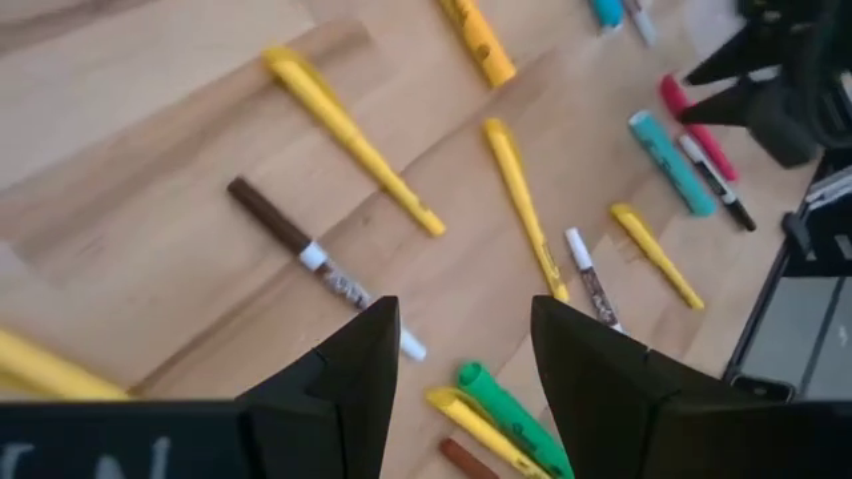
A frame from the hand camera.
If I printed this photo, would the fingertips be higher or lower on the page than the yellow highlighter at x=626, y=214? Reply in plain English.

The fingertips are lower in the photo.

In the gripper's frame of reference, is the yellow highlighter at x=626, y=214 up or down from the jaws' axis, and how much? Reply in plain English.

Move the gripper 4.0 cm down.

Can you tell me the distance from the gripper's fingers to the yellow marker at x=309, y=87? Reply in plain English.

Distance from the fingertips to the yellow marker at x=309, y=87: 17.0 cm.

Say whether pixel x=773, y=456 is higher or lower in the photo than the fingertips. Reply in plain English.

In the photo, pixel x=773, y=456 appears lower than the fingertips.

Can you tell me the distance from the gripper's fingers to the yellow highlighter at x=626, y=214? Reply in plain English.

Distance from the fingertips to the yellow highlighter at x=626, y=214: 27.9 cm.

